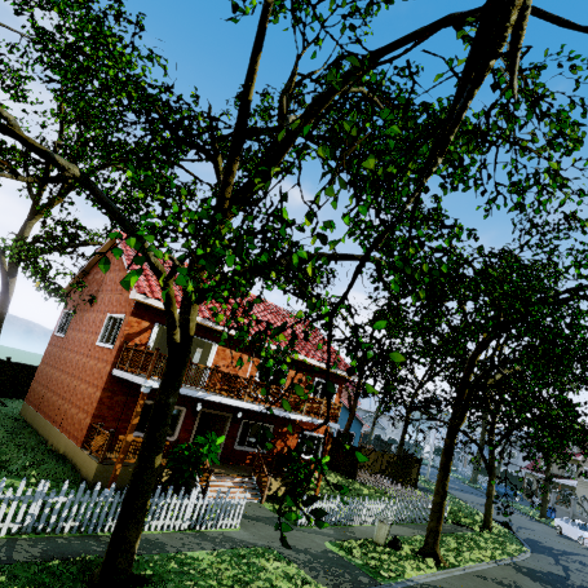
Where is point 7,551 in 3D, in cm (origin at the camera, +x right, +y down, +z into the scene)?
(-587, 537, 896)

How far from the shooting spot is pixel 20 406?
25.0m

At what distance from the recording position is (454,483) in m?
46.0

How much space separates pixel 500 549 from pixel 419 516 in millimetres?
4355

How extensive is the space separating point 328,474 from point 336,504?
11.8m

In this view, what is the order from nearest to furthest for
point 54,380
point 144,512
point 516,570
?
point 144,512, point 516,570, point 54,380

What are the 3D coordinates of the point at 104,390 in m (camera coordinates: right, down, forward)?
(-6.97, 3.71, 16.16)

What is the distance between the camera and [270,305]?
26.4 metres

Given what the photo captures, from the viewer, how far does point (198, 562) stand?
10.3m

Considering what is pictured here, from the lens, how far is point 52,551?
9.35 metres

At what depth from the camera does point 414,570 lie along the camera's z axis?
13.3m

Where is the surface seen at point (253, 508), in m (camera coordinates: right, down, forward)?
(-1.48, 8.39, 15.81)

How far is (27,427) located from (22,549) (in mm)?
13491

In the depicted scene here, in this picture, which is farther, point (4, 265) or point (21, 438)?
point (4, 265)

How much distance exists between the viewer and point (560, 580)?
16.1 meters

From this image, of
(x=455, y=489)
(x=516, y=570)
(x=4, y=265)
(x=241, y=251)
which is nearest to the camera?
(x=241, y=251)

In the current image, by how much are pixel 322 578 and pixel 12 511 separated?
7835 mm

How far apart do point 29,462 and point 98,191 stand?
11.7 metres

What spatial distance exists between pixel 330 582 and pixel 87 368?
12.8 meters

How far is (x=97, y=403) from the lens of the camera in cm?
1601

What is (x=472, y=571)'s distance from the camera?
48.5ft

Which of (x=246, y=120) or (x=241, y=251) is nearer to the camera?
(x=241, y=251)

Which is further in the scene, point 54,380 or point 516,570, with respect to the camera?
point 54,380
